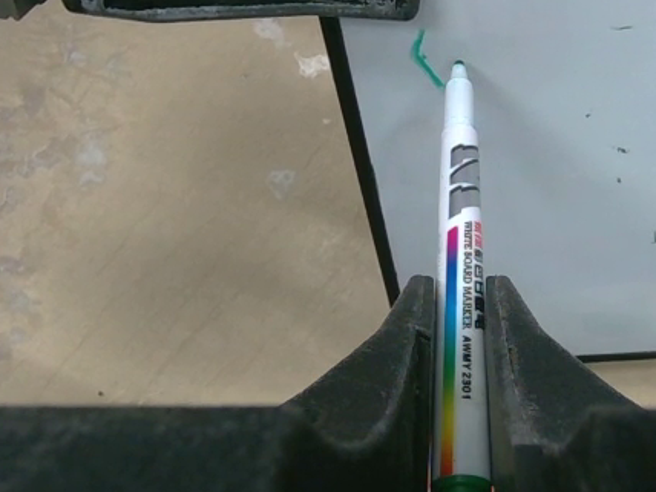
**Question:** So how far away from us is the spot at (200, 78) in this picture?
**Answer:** About 39.6 centimetres.

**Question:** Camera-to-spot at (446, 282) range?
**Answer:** About 14.0 centimetres.

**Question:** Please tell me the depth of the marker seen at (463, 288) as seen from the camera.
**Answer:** About 13.7 centimetres.

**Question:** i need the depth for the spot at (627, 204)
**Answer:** About 23.1 centimetres.

